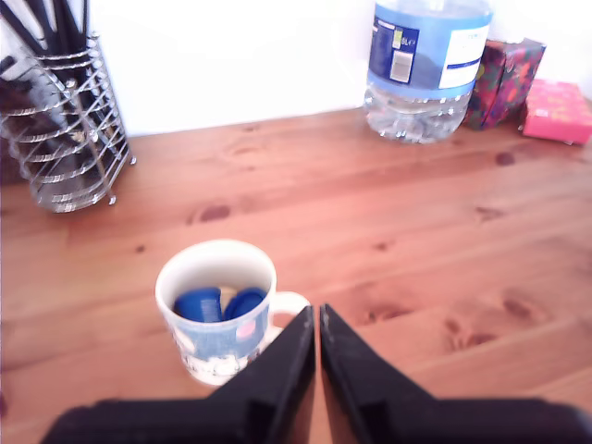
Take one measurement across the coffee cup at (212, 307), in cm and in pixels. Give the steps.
Real size ~ 8.7 cm
Edges: (175, 341), (269, 258)
Size in the image = sqrt((269 - 175)**2 + (341 - 258)**2) = 125 px
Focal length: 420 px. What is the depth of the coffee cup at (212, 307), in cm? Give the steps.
Depth = focal length * real size / size in the image = 420 * 8.7 / 125 = 29.2 cm
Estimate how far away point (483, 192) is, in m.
0.53
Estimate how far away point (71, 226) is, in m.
0.46
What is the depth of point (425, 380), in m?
0.33
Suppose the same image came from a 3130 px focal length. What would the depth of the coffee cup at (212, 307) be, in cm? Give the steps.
Depth = focal length * real size / size in the image = 3130 * 8.7 / 125 = 217.8 cm
